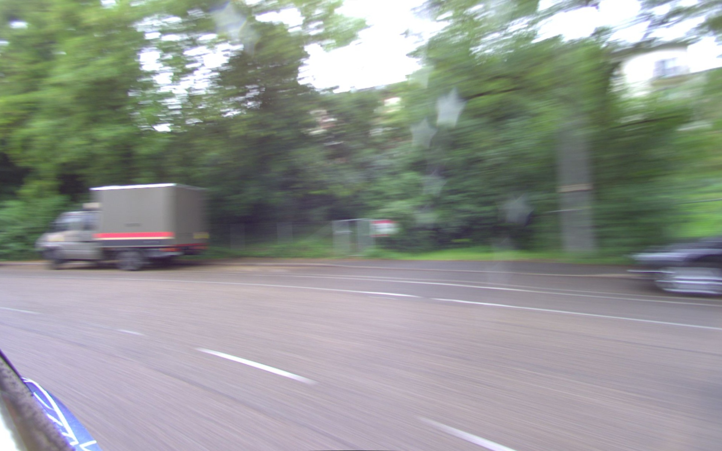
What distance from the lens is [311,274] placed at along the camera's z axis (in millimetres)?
11516

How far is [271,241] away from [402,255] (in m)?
6.58

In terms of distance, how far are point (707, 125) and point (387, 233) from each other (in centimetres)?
1026

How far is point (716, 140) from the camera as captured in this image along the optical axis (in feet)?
38.1

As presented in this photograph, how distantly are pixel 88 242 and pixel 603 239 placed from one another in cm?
1738

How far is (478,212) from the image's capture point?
59.3 ft

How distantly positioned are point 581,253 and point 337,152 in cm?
1263

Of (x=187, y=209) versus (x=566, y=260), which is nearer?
(x=566, y=260)

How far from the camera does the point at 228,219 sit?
18682mm

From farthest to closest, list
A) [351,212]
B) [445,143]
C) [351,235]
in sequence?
[351,212] → [351,235] → [445,143]

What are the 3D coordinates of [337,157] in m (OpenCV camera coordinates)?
(-0.97, -3.43, 19.77)

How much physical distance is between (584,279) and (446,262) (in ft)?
16.8

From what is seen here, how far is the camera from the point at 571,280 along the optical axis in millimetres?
8844

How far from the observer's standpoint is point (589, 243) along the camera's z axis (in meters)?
10.9

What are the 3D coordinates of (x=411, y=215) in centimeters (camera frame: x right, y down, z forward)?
(237, -37, 1577)

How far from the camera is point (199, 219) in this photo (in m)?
14.9

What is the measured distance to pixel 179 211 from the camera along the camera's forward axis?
45.2 ft

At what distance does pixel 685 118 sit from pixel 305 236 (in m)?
14.0

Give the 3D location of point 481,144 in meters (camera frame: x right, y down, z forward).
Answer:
(6.26, -3.86, 18.63)

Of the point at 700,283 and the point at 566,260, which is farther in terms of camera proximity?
the point at 566,260

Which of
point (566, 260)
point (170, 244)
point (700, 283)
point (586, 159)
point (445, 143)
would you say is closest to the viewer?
point (700, 283)

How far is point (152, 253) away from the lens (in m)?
13.3

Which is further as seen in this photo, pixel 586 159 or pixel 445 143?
pixel 586 159
